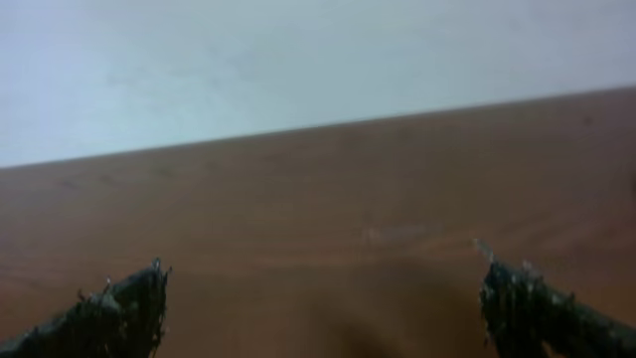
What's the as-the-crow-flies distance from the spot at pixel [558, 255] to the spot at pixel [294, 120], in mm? 455mm
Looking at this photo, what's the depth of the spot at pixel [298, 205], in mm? 419mm
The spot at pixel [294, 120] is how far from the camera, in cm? 61.7cm
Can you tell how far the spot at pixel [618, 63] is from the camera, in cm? 52.8cm
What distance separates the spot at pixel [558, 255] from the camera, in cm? 28.8cm
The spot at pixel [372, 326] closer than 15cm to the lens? no
